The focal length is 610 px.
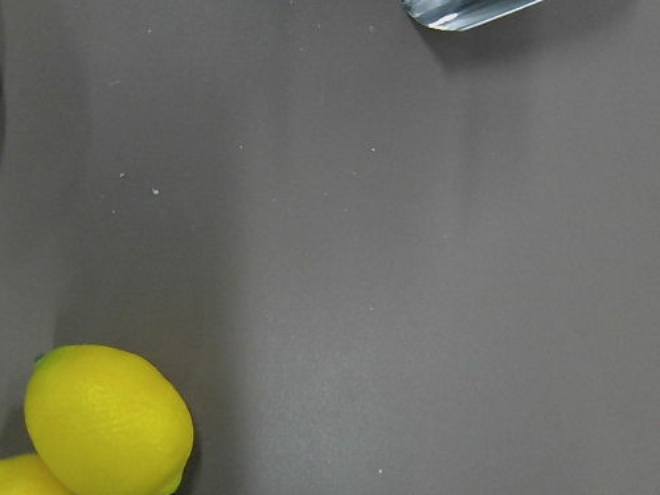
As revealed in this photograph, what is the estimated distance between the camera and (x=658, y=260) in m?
0.336

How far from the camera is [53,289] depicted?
338 millimetres

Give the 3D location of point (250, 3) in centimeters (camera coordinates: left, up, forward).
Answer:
(4.1, 12.8, 32.2)

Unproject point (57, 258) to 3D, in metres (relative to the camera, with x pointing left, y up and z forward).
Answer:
(0.147, -0.006, 0.336)

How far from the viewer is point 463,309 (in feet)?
1.114

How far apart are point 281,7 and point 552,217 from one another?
18.5cm

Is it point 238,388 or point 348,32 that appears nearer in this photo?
point 348,32

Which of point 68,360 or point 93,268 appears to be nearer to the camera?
point 68,360

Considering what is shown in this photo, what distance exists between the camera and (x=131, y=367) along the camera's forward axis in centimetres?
30.8

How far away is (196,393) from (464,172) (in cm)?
19.2

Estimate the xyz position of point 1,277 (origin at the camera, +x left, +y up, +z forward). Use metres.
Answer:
(0.177, -0.016, 0.337)

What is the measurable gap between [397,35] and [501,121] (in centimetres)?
7.3

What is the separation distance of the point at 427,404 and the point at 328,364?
0.200 feet

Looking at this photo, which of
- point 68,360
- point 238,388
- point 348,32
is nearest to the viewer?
point 68,360

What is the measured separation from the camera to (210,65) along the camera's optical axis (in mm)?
325

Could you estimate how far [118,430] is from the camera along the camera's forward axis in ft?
0.940

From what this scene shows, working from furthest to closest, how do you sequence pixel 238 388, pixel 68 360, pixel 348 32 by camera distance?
pixel 238 388 > pixel 348 32 > pixel 68 360

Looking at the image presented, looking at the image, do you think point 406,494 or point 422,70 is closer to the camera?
point 422,70

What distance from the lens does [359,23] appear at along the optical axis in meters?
0.322

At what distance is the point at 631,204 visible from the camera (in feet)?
1.092

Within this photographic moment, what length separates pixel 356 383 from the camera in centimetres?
34.4

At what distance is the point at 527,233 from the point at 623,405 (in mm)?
116

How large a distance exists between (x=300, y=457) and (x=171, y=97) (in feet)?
0.692
